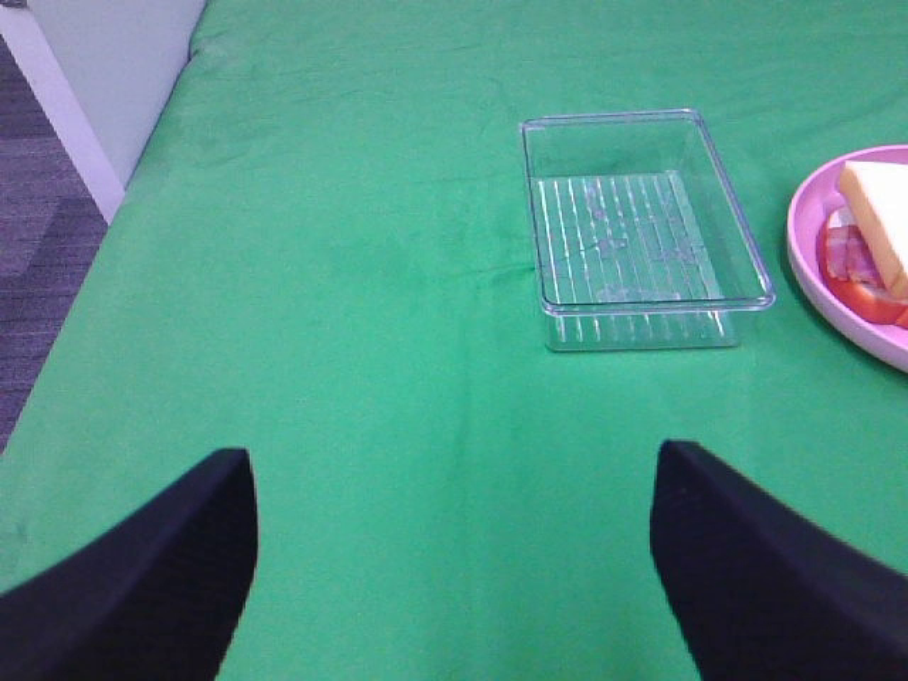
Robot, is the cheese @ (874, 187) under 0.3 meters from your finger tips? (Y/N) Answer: N
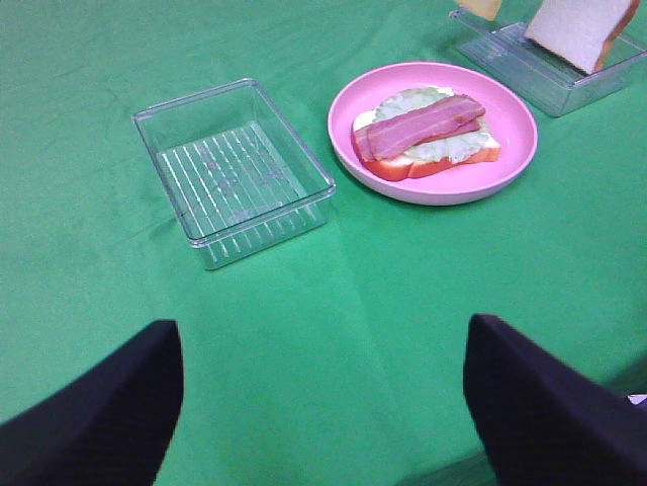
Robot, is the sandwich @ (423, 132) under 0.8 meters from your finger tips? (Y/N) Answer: Y
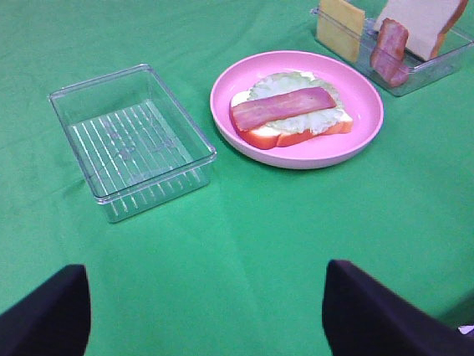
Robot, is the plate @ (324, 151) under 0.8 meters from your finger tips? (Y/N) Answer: Y
